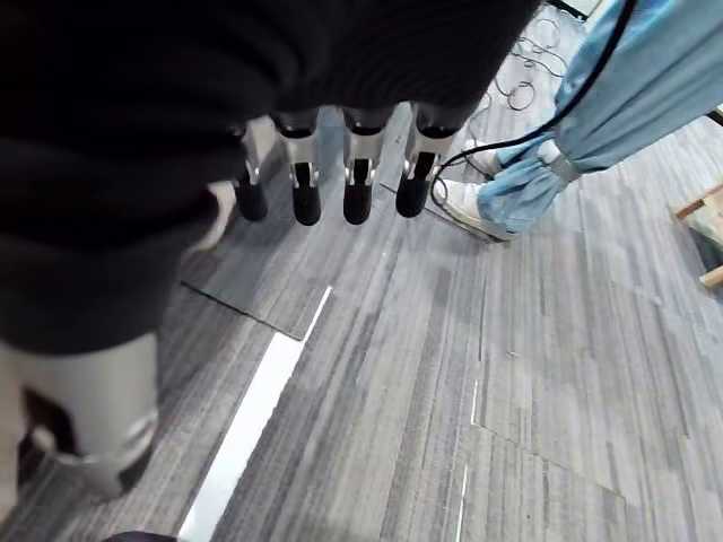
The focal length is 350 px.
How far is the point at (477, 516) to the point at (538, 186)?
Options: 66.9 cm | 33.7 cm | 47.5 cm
66.9 cm
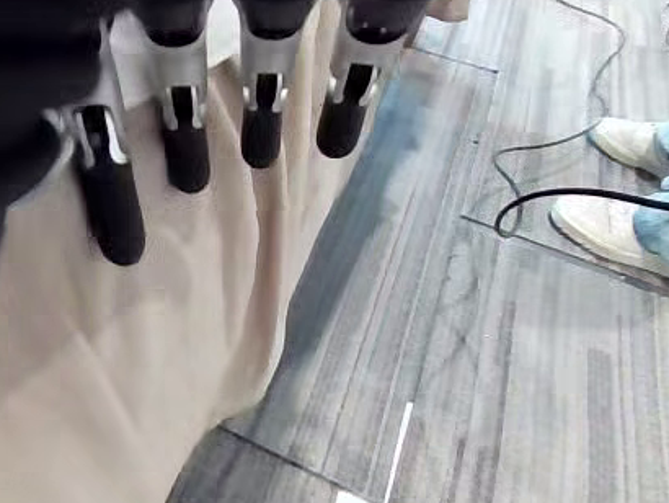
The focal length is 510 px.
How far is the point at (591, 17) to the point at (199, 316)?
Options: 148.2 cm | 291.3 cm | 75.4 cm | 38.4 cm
148.2 cm
